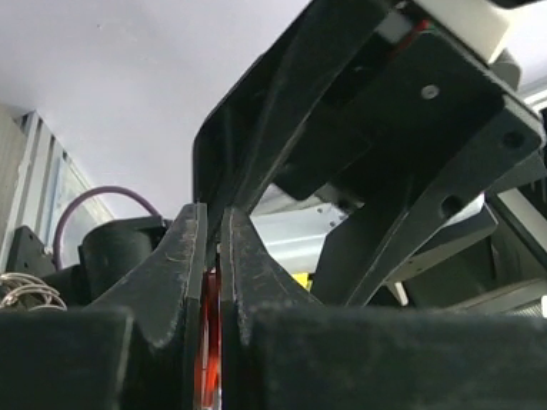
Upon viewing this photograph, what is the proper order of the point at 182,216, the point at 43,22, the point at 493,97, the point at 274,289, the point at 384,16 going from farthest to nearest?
the point at 43,22 > the point at 493,97 > the point at 384,16 > the point at 182,216 > the point at 274,289

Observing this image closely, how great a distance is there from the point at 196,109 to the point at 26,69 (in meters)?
0.229

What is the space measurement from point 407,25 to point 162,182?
660mm

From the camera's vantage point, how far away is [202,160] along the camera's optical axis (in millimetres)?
236

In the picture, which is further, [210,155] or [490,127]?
[210,155]

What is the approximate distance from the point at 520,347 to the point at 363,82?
0.653 feet

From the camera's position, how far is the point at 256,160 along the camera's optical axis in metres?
0.200

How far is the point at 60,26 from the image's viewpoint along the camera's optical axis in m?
0.638

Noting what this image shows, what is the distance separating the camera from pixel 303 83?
0.656 ft

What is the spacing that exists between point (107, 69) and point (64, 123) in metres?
0.102

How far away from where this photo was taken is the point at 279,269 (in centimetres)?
10.2

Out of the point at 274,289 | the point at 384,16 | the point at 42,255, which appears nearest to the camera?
the point at 274,289

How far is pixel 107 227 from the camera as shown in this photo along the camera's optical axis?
46.3 centimetres

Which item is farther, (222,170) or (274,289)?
(222,170)

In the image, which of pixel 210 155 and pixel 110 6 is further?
pixel 110 6

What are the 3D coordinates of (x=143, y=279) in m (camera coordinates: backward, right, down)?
(-0.093, -0.022, 0.012)

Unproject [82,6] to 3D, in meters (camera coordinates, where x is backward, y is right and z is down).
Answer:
(-0.628, -0.227, -0.235)

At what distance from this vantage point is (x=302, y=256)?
0.509 metres

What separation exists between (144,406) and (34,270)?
1.741 ft

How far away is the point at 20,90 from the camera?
2.225ft

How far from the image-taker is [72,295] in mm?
461

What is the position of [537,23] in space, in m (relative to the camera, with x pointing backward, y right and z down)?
(-0.781, 0.361, -0.249)

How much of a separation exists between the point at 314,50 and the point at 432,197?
0.238ft
